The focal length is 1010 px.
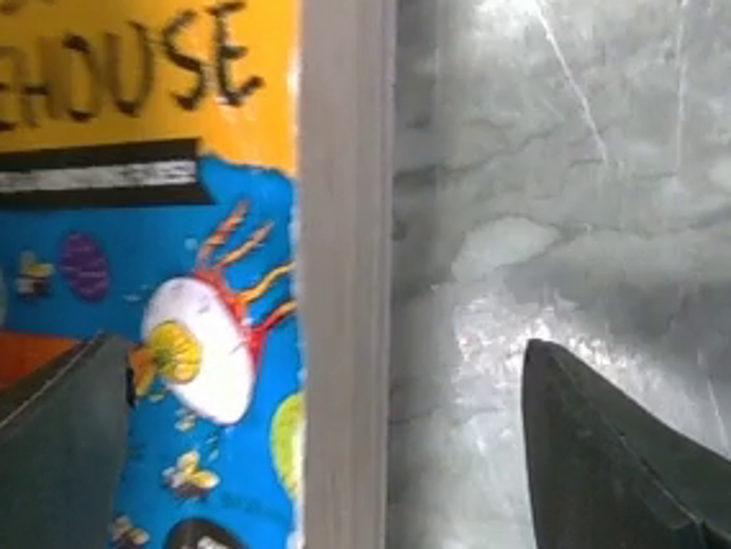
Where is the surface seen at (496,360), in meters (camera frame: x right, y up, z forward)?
(0.023, -0.015, 0.175)

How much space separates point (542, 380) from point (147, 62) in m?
0.09

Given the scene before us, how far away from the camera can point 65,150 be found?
18.7 centimetres

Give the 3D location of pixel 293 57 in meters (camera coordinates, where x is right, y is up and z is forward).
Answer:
(-0.011, 0.032, 0.148)

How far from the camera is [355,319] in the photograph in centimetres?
17.5

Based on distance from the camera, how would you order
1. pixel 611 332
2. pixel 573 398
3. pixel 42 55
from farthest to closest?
pixel 42 55 → pixel 611 332 → pixel 573 398

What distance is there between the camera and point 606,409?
0.369 feet

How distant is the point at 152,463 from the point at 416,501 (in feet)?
0.17

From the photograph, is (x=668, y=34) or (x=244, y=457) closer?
(x=668, y=34)

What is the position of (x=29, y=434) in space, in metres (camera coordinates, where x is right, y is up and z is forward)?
(-0.035, -0.017, 0.106)

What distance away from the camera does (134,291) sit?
0.19 meters

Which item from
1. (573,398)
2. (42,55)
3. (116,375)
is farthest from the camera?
(42,55)

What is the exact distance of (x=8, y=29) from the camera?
0.19 m

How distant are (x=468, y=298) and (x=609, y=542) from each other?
82 millimetres

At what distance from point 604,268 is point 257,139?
5.8cm

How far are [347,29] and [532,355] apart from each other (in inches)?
2.29

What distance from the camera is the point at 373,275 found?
0.584 feet

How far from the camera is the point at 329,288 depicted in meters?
0.17

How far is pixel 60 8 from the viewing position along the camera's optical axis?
17.8cm

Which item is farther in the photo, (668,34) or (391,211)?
(391,211)

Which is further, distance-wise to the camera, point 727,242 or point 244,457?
point 244,457

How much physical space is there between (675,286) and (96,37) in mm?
106

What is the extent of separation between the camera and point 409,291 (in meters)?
0.18
